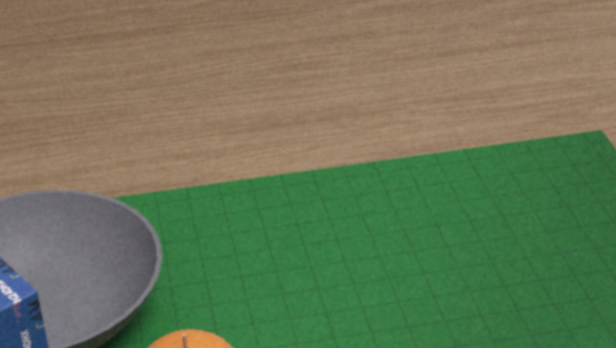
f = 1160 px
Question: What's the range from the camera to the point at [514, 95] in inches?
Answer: The depth is 102.2 in.

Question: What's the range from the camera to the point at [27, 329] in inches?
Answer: The depth is 20.1 in.

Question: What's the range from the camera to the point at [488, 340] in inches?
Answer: The depth is 28.4 in.

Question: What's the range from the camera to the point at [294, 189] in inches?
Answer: The depth is 33.6 in.

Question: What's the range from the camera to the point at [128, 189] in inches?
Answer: The depth is 92.0 in.

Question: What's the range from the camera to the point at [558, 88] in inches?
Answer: The depth is 102.8 in.

